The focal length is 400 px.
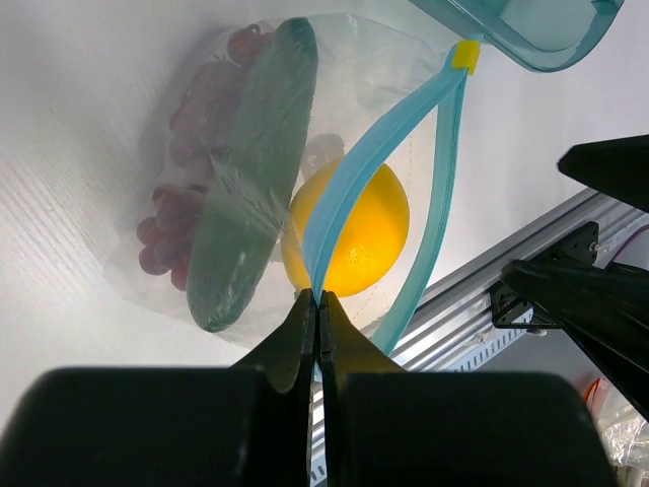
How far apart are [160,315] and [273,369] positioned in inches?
10.51

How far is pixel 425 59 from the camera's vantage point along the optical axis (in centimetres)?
34.1

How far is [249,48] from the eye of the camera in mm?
275

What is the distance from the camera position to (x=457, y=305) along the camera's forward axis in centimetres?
47.8

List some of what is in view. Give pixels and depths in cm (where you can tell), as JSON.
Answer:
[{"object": "red grapes", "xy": [173, 203], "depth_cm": 28.4}, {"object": "dark green cucumber", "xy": [255, 172]}, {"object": "light blue zipper", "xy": [385, 142], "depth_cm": 14.2}]

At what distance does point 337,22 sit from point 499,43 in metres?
0.119

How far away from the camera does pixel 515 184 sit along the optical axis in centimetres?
45.1

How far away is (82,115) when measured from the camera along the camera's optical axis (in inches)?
9.66

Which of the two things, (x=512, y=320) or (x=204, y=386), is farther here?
(x=512, y=320)

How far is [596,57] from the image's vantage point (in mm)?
441

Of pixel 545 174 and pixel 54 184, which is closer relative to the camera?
pixel 54 184

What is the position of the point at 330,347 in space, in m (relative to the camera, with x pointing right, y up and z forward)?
(0.001, -0.023, 0.091)

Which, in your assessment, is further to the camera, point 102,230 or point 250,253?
point 102,230

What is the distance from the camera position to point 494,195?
17.35 inches

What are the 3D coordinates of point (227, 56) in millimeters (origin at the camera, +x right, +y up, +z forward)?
(-68, 132, 272)

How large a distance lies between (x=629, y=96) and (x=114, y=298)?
2.028 ft

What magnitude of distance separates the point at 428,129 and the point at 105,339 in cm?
32.8

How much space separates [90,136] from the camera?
0.251 m
